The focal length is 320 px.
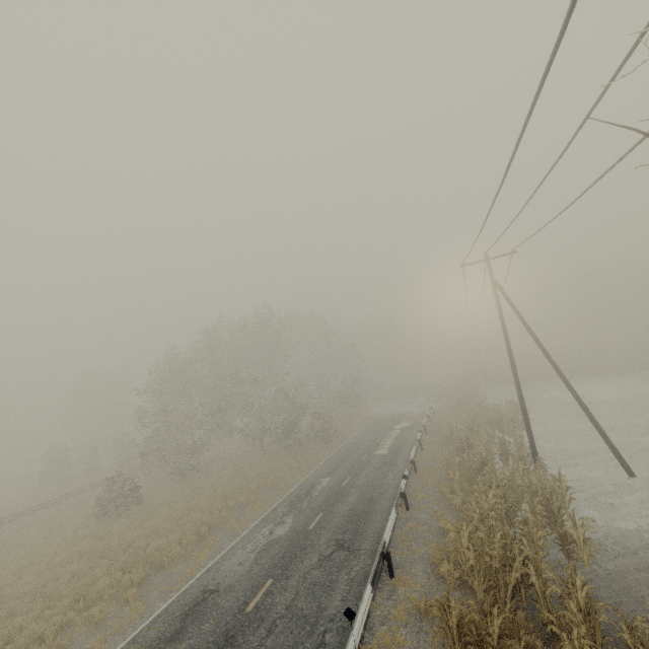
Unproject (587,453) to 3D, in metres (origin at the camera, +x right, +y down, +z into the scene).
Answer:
(15.94, 7.83, 19.66)

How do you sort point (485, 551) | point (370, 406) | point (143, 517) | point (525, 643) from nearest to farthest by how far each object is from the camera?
point (525, 643) < point (485, 551) < point (143, 517) < point (370, 406)

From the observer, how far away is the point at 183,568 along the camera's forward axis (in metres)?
14.3

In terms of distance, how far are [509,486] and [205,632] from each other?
42.5 ft

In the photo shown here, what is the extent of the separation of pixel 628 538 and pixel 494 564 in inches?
250

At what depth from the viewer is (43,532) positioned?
71.3 ft

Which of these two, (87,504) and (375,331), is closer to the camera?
(87,504)

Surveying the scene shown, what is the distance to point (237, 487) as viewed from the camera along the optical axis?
23922 mm

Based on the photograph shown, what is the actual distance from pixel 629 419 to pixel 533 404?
12268 mm

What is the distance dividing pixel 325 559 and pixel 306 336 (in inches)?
1233

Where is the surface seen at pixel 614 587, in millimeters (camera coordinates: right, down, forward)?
(8357, 7596, 9367)

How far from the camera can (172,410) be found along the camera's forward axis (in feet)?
95.2

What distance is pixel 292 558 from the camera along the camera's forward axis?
511 inches

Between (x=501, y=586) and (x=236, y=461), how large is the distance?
26.1 metres

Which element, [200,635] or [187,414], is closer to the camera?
[200,635]

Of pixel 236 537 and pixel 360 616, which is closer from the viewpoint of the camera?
pixel 360 616

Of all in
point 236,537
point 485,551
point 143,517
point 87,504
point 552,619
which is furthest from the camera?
point 87,504
